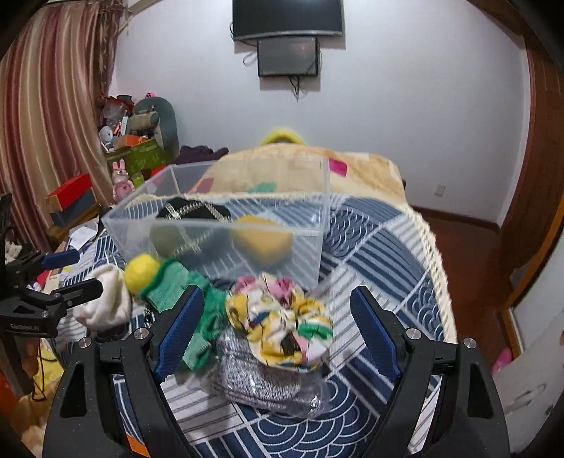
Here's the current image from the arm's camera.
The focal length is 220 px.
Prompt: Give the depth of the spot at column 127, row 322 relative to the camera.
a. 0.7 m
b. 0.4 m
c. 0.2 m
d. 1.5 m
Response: c.

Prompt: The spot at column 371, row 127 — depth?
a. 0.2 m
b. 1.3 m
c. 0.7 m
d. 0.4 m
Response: b.

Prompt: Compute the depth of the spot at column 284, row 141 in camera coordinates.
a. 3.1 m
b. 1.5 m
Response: b.

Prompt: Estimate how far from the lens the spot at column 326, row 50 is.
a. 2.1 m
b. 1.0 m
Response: b.

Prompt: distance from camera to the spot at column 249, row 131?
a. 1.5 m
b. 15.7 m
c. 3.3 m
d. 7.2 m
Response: a.

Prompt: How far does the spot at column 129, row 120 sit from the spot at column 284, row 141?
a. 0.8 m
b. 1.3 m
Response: b.

